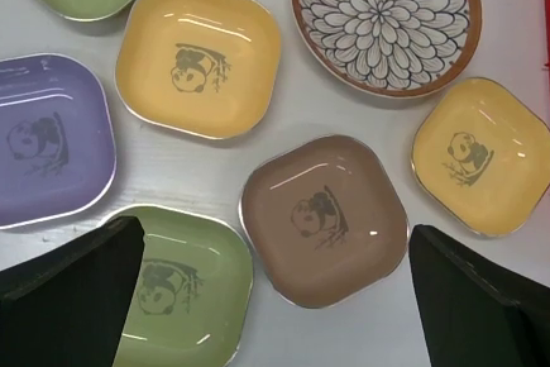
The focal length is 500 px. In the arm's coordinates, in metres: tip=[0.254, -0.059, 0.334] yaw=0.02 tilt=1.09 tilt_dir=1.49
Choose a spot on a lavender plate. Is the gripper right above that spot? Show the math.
Lavender plate: pixel (19, 127)
Going straight down, the gripper lands at: (216, 260)
Error right in the picture ≈ -0.181 m
Error up in the picture ≈ 0.114 m
Picture right, in the arm's axes = (cos(yaw), sin(yaw)) = (cos(0.02), sin(0.02)) = (1.000, 0.020)
Picture up, in the arm's axes = (-sin(yaw), cos(yaw)) = (-0.020, 1.000)
Move = error right × picture right + error up × picture up = -0.181 × (1.000, 0.020) + 0.114 × (-0.020, 1.000) = (-0.183, 0.110) m
Target = tip + move = (0.254, -0.059) + (-0.183, 0.110) = (0.071, 0.051) m
Length of the move = √((-0.183)² + 0.110²) = 0.214 m
Lined up (within 0.02 m)? 0.214 ≥ 0.02, so no
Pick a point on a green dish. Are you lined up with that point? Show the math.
Green dish: pixel (182, 332)
Going straight down, the gripper lands at: (216, 260)
Error right in the picture ≈ -0.027 m
Error up in the picture ≈ -0.064 m
Picture right, in the arm's axes = (cos(yaw), sin(yaw)) = (cos(0.02), sin(0.02)) = (1.000, 0.020)
Picture up, in the arm's axes = (-sin(yaw), cos(yaw)) = (-0.020, 1.000)
Move = error right × picture right + error up × picture up = -0.027 × (1.000, 0.020) + (-0.064) × (-0.020, 1.000) = (-0.026, -0.065) m
Target = tip + move = (0.254, -0.059) + (-0.026, -0.065) = (0.228, -0.124) m
Length of the move = √((-0.026)² + (-0.065)²) = 0.070 m
Lined up (within 0.02 m)? 0.070 ≥ 0.02, so no
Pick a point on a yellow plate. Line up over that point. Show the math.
Yellow plate: pixel (201, 47)
Going straight down, the gripper lands at: (216, 260)
Error right in the picture ≈ -0.024 m
Error up in the picture ≈ 0.206 m
Picture right, in the arm's axes = (cos(yaw), sin(yaw)) = (cos(0.02), sin(0.02)) = (1.000, 0.020)
Picture up, in the arm's axes = (-sin(yaw), cos(yaw)) = (-0.020, 1.000)
Move = error right × picture right + error up × picture up = -0.024 × (1.000, 0.020) + 0.206 × (-0.020, 1.000) = (-0.028, 0.206) m
Target = tip + move = (0.254, -0.059) + (-0.028, 0.206) = (0.226, 0.147) m
Length of the move = √((-0.028)² + 0.206²) = 0.208 m
Lined up already (within 0.02 m)? 0.208 ≥ 0.02, so no
